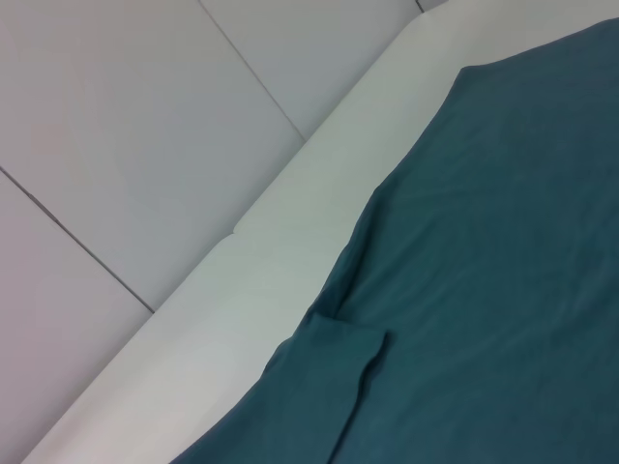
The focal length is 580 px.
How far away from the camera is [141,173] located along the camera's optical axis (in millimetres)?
841

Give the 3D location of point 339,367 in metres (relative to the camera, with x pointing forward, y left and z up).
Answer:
(0.450, -0.019, -0.102)

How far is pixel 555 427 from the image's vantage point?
305 millimetres

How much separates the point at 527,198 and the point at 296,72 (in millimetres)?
607

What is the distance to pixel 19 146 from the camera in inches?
29.65

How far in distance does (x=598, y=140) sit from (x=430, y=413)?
25.8 centimetres

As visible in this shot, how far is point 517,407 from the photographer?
1.080 ft

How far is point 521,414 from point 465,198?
240 mm

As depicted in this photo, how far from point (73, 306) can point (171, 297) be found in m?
0.129

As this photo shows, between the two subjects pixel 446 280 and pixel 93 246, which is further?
pixel 93 246

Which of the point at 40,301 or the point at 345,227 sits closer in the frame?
the point at 345,227

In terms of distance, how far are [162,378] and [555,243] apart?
1.469 feet

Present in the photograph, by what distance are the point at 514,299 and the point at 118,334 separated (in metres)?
0.606

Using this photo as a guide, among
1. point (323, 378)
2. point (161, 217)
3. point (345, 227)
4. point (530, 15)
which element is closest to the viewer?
point (323, 378)

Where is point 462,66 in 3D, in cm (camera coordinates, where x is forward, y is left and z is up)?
(77.8, -19.5, 22.2)

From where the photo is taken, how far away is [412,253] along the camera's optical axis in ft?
1.683

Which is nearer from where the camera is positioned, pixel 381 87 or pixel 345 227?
pixel 345 227

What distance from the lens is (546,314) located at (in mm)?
365

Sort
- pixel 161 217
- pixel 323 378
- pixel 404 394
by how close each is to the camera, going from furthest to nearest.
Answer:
1. pixel 161 217
2. pixel 323 378
3. pixel 404 394

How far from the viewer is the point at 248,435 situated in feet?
1.502

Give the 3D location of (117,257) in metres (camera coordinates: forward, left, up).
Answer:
(0.826, 0.277, -0.033)

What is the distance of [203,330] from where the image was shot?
27.00 inches

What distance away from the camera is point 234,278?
743 mm
